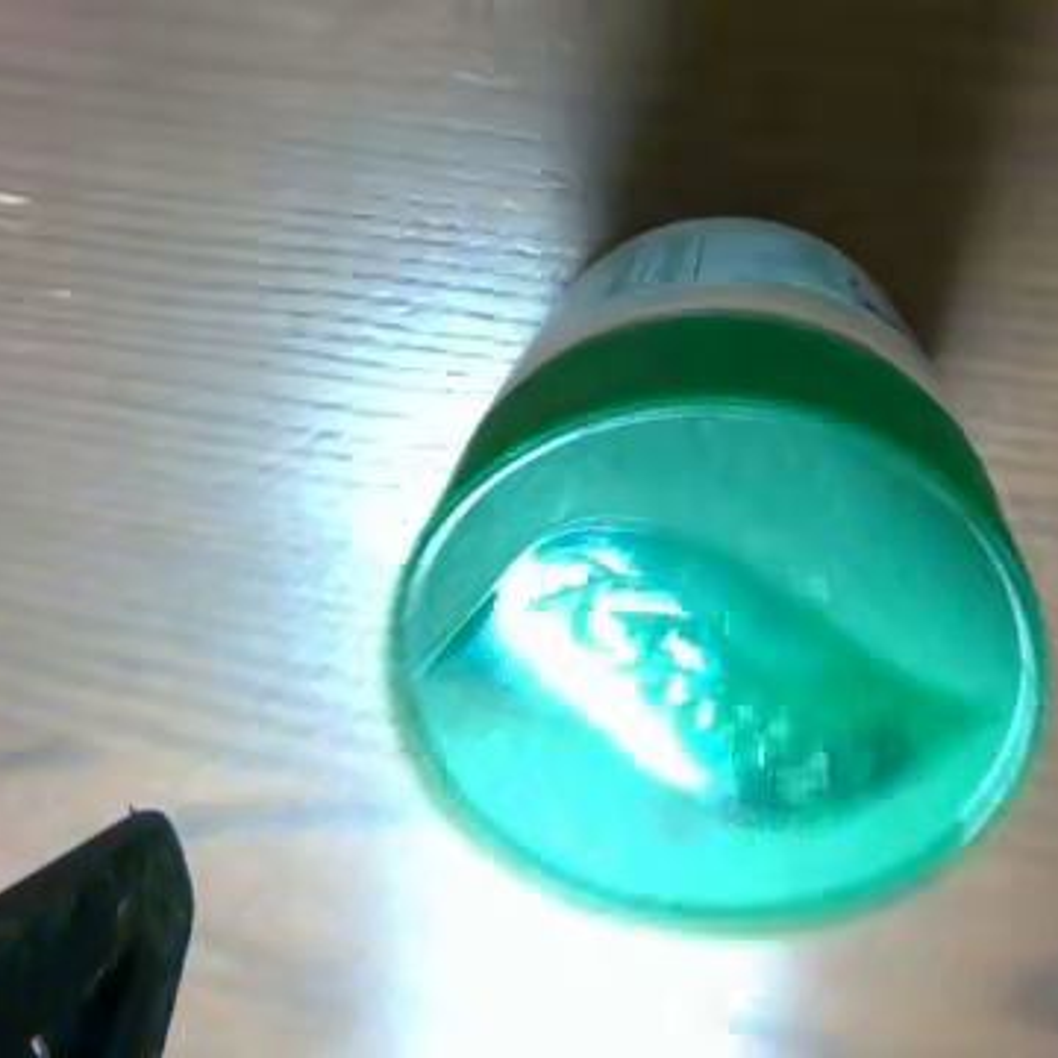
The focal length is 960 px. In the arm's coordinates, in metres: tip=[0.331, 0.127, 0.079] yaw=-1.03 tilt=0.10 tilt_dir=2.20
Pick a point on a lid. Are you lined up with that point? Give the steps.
Lid: at (724, 680)
Spot straight below the gripper: (631, 828)
Error right in the picture ≈ 0.009 m
Error up in the picture ≈ 0.018 m
Picture right, in the arm's axes = (cos(yaw), sin(yaw)) = (cos(-1.03), sin(-1.03)) = (0.515, -0.857)
Picture up, in the arm's axes = (-sin(yaw), cos(yaw)) = (0.857, 0.515)
Move = error right * picture right + error up * picture up = 0.009 * (0.515, -0.857) + 0.018 * (0.857, 0.515) = (0.020, 0.002) m
New position = tip + move = (0.331, 0.127) + (0.020, 0.002) = (0.351, 0.129) m
Length of the move = sqrt(0.020^2 + 0.002^2) = 0.02010 m
Lined up (within 0.02 m)? 0.02010 >= 0.02, so no
